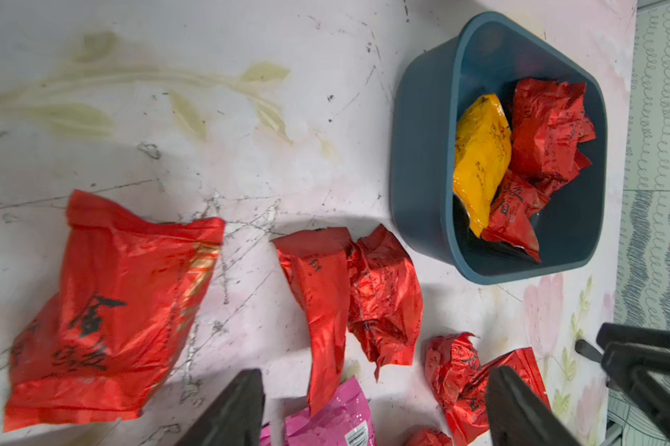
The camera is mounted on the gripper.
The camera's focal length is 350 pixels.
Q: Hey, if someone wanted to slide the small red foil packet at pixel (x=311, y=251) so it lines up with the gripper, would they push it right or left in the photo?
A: right
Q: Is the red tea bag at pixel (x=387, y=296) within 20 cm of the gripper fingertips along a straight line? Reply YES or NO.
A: YES
